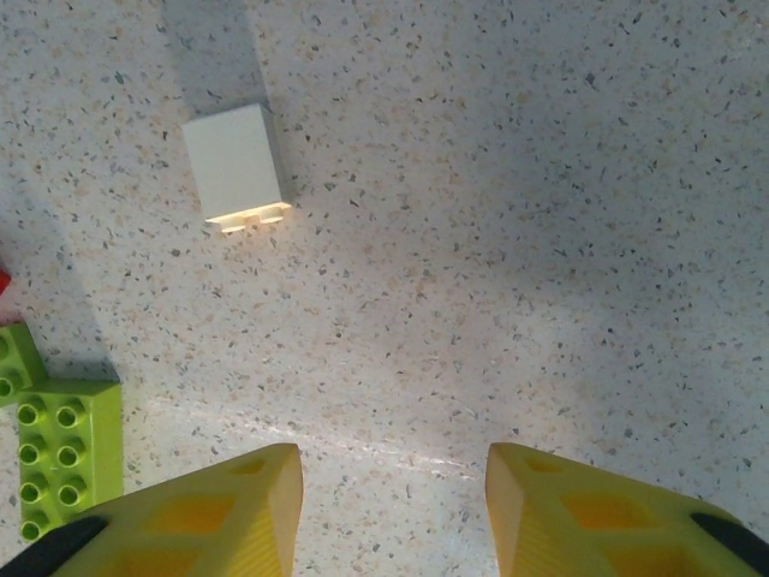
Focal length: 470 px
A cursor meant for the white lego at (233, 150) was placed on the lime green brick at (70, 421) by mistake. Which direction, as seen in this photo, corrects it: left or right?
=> right
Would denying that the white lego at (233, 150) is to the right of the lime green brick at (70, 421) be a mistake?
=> yes
